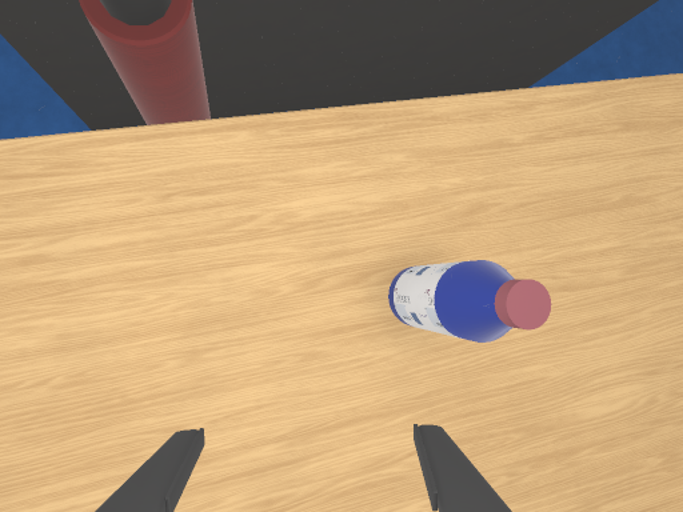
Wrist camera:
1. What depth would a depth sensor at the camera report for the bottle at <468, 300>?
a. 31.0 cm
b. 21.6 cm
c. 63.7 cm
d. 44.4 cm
a
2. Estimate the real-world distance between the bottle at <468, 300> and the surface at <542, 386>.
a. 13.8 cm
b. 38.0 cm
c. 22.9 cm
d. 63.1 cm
c
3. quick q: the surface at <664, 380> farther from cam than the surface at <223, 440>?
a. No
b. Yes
b
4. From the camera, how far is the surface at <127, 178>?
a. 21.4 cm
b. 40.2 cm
b
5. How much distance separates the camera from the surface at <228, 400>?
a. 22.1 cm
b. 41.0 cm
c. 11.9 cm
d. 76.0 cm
b
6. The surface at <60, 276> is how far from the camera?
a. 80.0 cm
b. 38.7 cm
b
